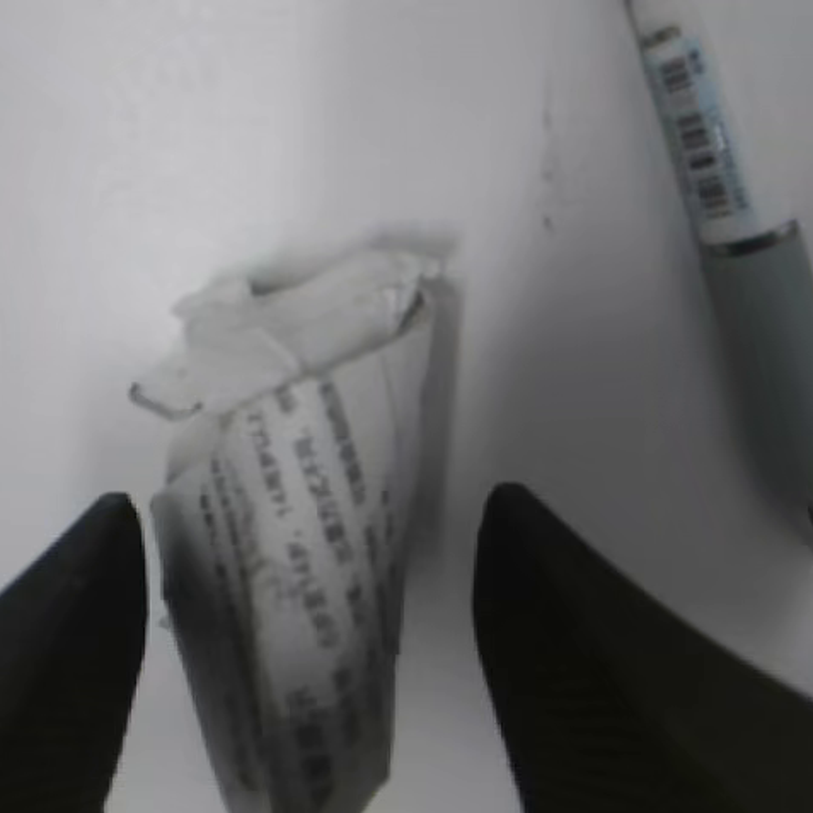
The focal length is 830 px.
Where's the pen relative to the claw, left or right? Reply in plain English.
Easy: right.
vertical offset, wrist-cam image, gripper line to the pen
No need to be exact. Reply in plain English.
0.04 m up in the tool frame.
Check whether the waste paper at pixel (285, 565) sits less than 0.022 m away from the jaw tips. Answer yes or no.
No.
